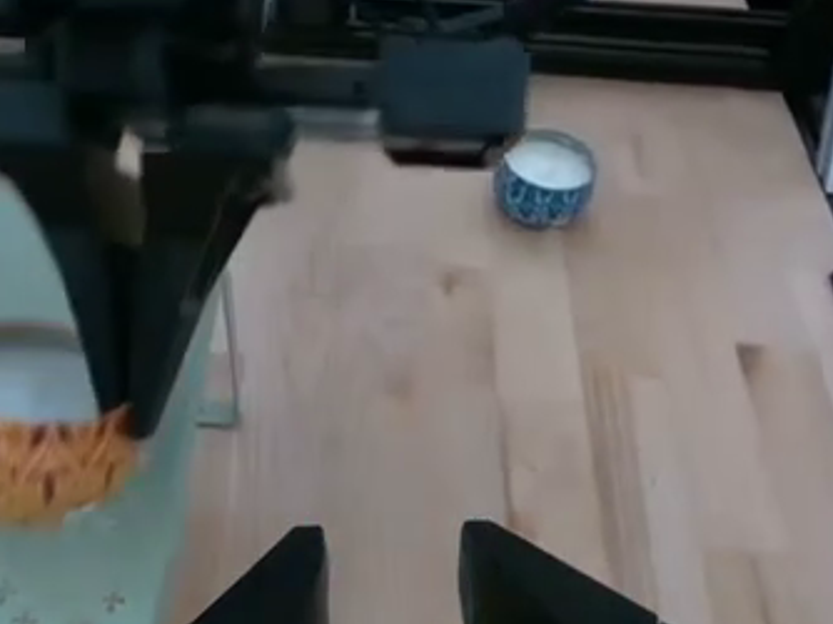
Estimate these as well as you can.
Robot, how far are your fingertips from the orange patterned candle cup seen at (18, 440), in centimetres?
11 cm
